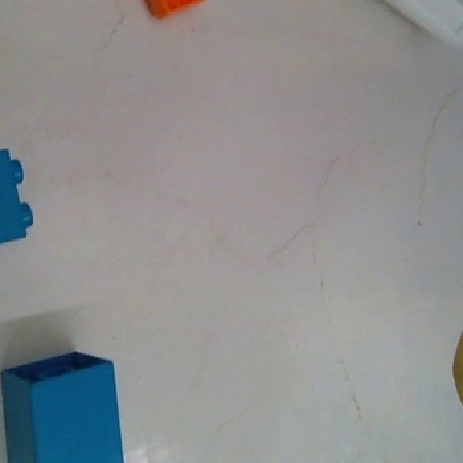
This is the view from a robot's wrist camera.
(1) If a tool sits on the left side of the blue brick at column 60, row 401 in the camera's view and pushes it sideways, will the blue brick at column 60, row 401 move away from the gripper?
Solution: No.
(2) For someone standing in front of the camera and facing it, is the blue brick at column 60, row 401 to their right or left?
Solution: Right.
